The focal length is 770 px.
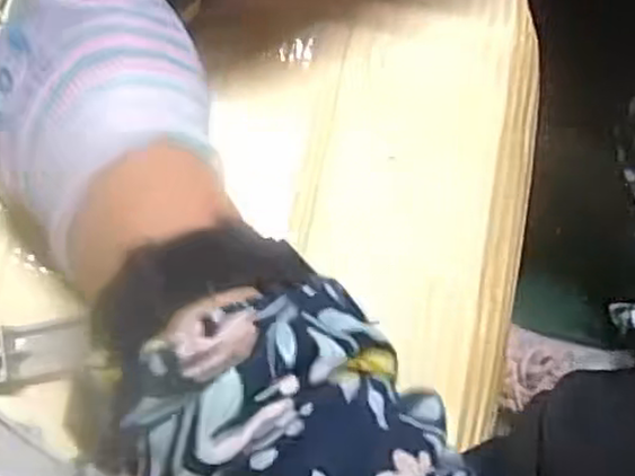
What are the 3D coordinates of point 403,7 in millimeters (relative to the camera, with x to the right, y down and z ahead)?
(38, -105, 359)

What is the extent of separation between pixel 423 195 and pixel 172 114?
15.4 centimetres

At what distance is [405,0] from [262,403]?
0.243 m

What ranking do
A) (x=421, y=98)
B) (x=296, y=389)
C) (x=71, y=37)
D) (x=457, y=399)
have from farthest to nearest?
(x=421, y=98) → (x=457, y=399) → (x=71, y=37) → (x=296, y=389)

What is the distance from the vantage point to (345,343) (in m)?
0.187

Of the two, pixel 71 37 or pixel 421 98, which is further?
pixel 421 98

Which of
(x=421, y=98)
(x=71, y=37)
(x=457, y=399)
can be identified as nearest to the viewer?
(x=71, y=37)

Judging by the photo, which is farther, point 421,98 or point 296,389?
point 421,98

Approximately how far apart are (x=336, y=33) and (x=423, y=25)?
3.9 centimetres

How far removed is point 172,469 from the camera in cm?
16.9

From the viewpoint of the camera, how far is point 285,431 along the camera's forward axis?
166 mm

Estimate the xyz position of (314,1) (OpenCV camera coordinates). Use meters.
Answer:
(-0.002, -0.108, 0.352)

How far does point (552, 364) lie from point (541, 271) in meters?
0.118

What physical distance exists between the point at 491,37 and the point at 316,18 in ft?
0.257

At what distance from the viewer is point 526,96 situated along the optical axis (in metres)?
0.365

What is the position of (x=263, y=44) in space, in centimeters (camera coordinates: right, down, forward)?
(-2.5, -8.7, 34.5)

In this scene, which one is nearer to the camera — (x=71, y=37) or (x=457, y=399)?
(x=71, y=37)

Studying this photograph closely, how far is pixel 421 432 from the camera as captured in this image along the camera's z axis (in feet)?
0.600

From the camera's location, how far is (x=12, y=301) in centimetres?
29.6

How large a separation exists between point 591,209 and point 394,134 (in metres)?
0.299

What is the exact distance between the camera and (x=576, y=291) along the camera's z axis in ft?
2.025

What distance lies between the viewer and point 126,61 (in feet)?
0.773

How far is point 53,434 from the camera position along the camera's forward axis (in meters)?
0.287
